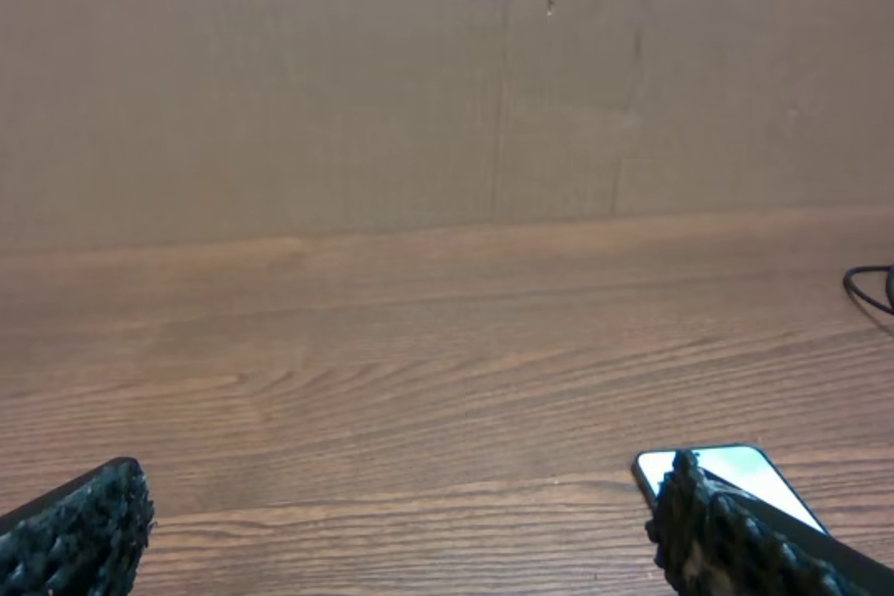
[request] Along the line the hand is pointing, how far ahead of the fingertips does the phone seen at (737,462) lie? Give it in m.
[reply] 0.159 m.
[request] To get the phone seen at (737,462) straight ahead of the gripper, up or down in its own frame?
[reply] Down.
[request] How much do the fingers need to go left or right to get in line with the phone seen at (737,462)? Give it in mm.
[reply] 183 mm right.
